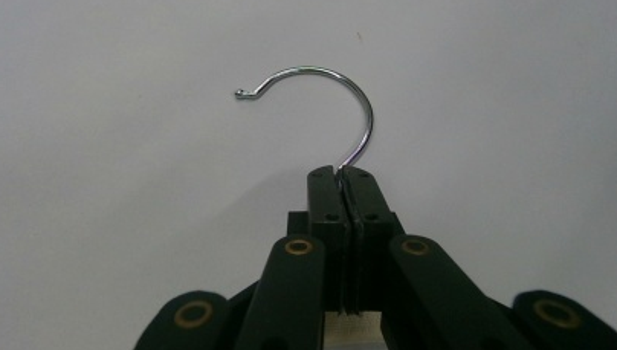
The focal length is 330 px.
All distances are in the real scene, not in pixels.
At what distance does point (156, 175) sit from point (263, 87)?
2.02 inches

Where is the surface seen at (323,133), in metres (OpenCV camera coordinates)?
(0.005, -0.015, 0.123)

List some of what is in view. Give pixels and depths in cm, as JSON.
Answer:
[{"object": "metal hook", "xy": [348, 81], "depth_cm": 13.2}]

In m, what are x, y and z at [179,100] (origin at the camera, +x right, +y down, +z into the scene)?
(-0.049, -0.028, 0.125)

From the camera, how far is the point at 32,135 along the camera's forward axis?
115mm

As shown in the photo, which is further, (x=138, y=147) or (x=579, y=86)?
(x=579, y=86)

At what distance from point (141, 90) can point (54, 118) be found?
0.031 metres

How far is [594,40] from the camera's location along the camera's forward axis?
5.96 inches

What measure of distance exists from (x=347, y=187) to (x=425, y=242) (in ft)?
0.085

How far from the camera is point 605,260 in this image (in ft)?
0.357

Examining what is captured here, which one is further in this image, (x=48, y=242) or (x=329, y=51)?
(x=329, y=51)

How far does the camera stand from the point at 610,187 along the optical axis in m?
0.120

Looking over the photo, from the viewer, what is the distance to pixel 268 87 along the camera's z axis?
0.425 ft

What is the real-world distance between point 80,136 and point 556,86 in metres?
0.188

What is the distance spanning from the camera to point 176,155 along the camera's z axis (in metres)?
0.115

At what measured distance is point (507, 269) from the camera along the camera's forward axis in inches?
4.17

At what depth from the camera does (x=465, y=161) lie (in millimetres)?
122
